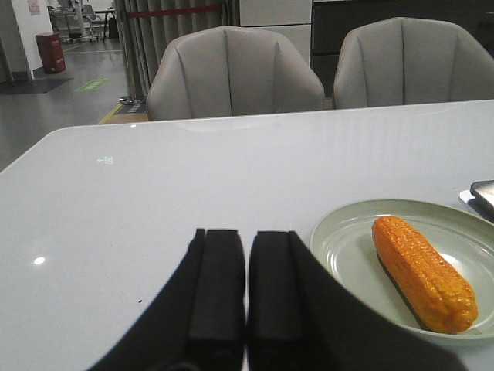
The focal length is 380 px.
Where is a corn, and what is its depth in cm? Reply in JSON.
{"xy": [438, 294], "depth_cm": 28.8}
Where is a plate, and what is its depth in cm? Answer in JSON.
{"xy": [342, 243], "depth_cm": 39.5}
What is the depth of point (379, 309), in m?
0.317
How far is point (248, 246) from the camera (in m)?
0.419
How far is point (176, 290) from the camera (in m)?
0.084
